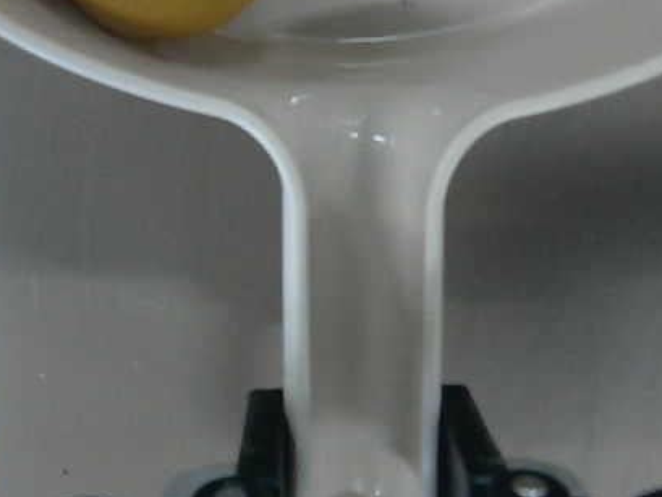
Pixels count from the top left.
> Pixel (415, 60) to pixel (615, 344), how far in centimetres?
10.4
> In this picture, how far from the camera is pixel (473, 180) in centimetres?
21.0
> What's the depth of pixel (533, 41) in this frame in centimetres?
18.7
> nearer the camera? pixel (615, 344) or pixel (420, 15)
pixel (420, 15)
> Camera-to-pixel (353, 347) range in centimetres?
15.7
